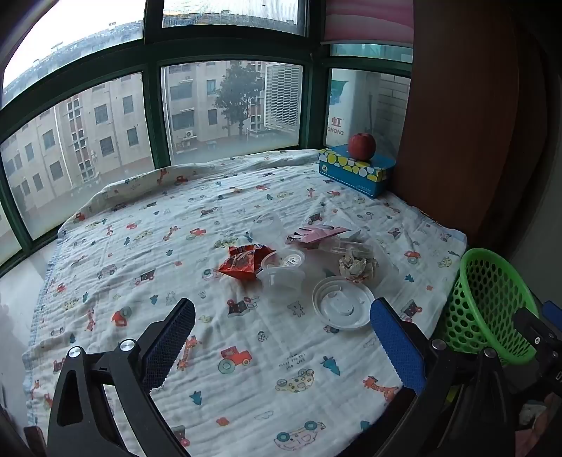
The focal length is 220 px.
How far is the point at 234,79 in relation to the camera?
1.915ft

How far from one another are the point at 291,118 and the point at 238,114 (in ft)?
0.820

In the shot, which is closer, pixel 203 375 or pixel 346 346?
pixel 203 375

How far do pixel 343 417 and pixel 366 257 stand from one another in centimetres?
22.9

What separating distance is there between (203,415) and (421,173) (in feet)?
2.219

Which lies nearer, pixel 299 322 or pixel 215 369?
pixel 215 369

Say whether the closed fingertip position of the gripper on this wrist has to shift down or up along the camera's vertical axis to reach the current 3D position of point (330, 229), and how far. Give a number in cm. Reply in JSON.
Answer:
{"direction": "up", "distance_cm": 5.1}

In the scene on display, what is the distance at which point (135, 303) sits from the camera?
0.951 ft

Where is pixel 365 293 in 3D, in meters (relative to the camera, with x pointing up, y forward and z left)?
(-0.086, 0.322, -0.136)

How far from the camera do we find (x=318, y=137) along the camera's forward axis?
2.908 feet

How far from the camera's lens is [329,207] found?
0.523 m

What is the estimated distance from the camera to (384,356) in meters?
0.231

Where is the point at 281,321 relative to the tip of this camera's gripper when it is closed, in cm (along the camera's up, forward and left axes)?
(-8.0, 15.6, -0.2)

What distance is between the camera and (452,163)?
1.270 ft

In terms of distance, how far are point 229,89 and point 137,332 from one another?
0.740 metres

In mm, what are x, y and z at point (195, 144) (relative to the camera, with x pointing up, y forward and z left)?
(324, 647, 291)

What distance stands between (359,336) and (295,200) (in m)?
0.376

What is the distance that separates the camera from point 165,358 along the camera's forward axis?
0.233 ft

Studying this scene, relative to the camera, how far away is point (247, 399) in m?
0.198

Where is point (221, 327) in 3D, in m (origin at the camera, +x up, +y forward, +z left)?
(-0.121, 0.275, 0.082)

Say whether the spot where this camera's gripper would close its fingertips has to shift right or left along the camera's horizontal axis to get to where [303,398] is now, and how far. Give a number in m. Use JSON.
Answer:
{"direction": "right", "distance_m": 0.026}

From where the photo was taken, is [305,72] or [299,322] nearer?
[299,322]

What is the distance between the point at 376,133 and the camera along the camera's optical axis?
3.529 feet

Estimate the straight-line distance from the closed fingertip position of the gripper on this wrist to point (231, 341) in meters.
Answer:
0.176

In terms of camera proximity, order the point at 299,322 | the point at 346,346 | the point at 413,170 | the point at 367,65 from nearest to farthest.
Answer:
the point at 346,346
the point at 299,322
the point at 413,170
the point at 367,65

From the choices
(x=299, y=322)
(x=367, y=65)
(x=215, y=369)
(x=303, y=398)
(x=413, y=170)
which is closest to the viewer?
(x=303, y=398)

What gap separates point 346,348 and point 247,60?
2.781ft
